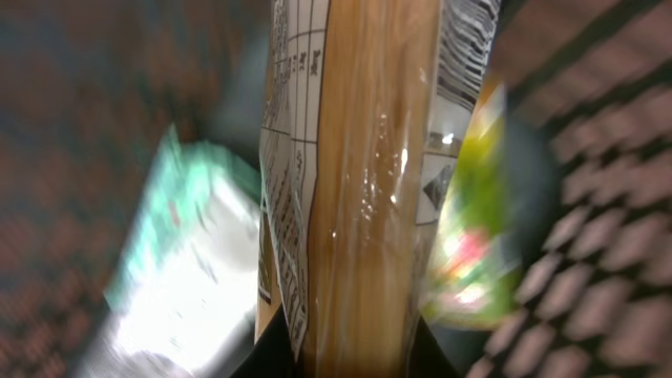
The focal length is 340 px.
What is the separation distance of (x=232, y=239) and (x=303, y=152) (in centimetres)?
17.0

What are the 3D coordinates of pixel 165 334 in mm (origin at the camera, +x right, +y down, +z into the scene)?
(-115, 97, 227)

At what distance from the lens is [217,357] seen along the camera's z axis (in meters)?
0.23

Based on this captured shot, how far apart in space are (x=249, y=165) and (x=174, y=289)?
0.10 m

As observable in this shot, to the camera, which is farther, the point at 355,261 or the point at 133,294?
the point at 133,294

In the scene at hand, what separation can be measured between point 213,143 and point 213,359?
0.471ft

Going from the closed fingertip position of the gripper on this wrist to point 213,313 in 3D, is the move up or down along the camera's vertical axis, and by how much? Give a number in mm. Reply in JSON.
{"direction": "down", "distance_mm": 48}

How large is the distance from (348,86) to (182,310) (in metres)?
0.22

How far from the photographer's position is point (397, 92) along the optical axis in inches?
2.39

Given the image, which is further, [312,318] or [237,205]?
[237,205]

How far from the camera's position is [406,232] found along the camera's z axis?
0.205 ft

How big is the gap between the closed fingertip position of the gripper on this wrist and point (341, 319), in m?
0.03

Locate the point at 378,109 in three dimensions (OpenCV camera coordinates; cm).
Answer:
(0.7, -1.4, 6.1)

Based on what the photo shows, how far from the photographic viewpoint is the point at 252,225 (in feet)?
0.72

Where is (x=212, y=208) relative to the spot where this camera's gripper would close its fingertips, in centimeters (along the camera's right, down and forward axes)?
(-8.0, -2.2, 12.5)

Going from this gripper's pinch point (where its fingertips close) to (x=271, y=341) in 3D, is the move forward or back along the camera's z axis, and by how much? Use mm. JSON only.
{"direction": "back", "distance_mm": 28}

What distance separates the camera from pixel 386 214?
62 mm

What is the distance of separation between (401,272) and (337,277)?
0.01 metres

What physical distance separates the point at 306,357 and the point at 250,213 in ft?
0.53

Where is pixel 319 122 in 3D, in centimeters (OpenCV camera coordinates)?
(-0.3, -1.3, 6.4)

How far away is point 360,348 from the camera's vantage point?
0.06 m

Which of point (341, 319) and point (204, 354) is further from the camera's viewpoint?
point (204, 354)

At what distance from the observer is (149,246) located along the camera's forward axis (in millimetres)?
217

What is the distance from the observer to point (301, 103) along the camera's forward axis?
6.6cm

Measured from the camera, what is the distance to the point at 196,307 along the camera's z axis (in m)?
0.22
